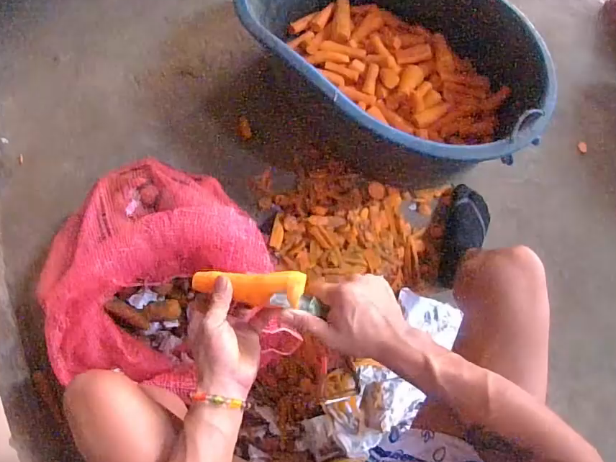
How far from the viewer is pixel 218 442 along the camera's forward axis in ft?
1.340

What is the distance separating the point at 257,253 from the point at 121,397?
0.342 meters

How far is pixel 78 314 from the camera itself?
0.680 metres

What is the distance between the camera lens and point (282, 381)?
812 millimetres

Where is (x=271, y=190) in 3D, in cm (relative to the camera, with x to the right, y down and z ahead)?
(-8.1, -9.1, 99.0)

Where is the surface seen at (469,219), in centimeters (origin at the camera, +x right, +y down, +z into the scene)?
(36.9, -3.6, 96.4)

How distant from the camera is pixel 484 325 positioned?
1.582 ft

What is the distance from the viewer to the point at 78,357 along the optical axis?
26.23 inches

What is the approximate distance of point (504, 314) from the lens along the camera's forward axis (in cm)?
45.9

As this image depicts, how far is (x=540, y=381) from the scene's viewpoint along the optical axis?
44.0 cm

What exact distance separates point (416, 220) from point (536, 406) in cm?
63.2

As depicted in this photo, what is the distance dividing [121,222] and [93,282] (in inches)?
4.69

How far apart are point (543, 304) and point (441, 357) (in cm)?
14.7

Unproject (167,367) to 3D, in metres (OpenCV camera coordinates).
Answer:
(-0.257, 0.246, 0.750)

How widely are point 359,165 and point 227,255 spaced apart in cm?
44.8

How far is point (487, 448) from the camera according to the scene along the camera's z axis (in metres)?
0.386

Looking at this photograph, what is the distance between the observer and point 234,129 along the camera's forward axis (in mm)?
1064
